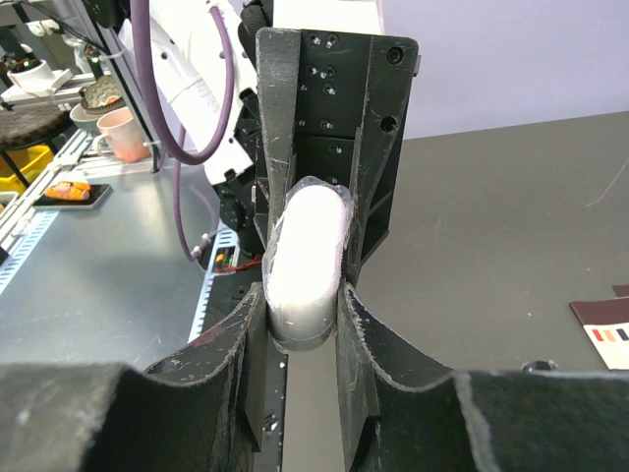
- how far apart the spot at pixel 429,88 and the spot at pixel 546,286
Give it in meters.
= 0.431
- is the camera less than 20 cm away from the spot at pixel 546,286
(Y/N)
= N
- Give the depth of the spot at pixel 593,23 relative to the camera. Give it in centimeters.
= 63.7
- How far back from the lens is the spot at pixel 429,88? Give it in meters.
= 0.722
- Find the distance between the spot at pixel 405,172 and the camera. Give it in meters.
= 0.667
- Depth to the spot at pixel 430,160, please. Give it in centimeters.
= 68.1
